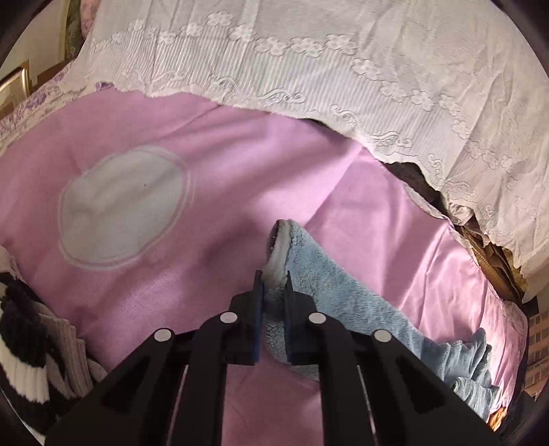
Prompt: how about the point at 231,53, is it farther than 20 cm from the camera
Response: Yes.

